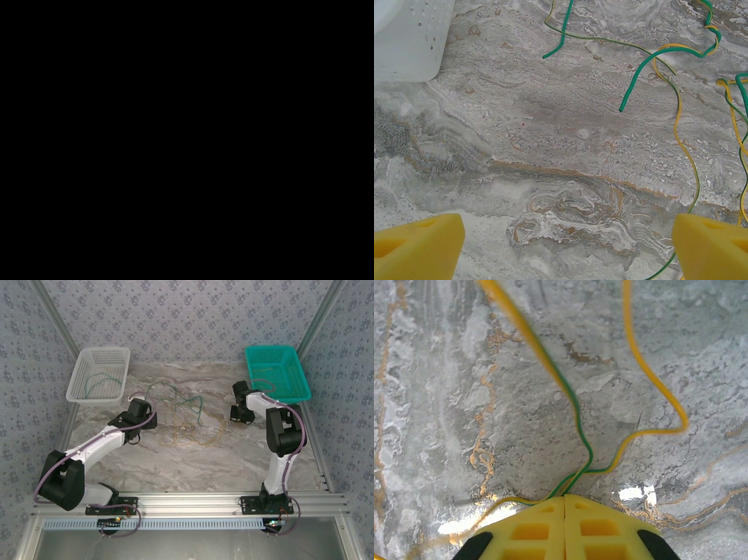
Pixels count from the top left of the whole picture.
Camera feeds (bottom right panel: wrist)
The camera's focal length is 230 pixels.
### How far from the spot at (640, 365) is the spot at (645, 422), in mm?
21 mm

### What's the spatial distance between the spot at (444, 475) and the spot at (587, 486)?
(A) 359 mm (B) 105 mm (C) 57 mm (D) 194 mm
C

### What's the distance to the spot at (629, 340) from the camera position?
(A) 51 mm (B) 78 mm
B

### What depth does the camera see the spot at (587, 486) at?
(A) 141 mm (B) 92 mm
B

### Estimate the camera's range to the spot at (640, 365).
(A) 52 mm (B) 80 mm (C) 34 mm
B

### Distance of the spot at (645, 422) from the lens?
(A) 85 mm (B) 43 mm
A

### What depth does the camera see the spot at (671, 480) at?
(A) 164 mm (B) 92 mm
B

